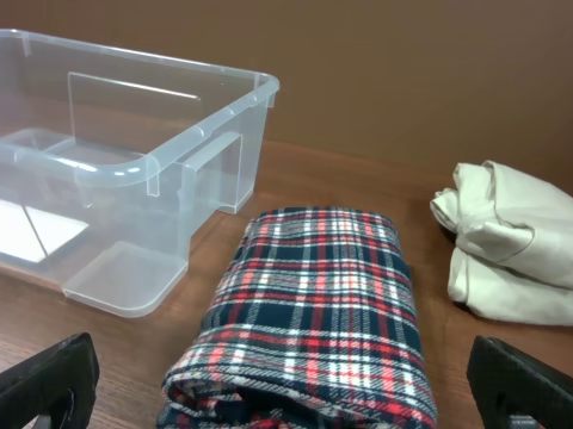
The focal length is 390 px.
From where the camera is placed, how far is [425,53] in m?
0.50

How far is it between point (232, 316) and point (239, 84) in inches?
11.09

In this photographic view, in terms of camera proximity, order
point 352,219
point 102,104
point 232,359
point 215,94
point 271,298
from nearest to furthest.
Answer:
point 232,359, point 271,298, point 352,219, point 215,94, point 102,104

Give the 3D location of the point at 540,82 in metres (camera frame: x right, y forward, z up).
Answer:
(0.324, 0.485, 0.169)

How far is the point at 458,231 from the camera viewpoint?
0.38 meters

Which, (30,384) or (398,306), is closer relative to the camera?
(30,384)

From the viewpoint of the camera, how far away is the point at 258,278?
0.897 ft

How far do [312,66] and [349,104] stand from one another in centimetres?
7.6

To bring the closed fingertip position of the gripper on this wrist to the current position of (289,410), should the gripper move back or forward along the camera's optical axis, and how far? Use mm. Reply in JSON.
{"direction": "forward", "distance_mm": 103}

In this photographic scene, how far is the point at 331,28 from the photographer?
0.52 metres

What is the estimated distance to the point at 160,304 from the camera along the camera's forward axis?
0.31 metres

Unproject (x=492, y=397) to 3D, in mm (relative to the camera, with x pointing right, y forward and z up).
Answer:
(46, 86, -41)

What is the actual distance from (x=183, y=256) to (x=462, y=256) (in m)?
0.25

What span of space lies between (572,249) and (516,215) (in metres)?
0.06

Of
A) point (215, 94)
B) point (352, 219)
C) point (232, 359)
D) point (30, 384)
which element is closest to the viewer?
point (30, 384)

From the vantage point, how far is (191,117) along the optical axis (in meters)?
0.47

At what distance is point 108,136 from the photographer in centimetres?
53.1

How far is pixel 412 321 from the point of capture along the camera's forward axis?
252mm

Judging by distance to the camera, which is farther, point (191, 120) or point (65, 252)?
point (191, 120)

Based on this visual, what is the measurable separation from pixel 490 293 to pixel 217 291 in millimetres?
227

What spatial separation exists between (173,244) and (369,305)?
0.16 metres

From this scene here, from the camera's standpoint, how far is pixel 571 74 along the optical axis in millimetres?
470

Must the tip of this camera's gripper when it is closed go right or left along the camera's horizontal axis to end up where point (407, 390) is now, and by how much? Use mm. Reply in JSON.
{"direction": "right", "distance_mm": 61}

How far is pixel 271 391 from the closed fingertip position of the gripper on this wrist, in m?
0.11

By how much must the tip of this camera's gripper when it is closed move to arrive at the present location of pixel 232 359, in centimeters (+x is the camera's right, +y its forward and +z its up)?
(-3.0, 11.2, -4.3)

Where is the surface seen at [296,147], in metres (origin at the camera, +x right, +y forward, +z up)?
(0.016, 0.607, 0.106)
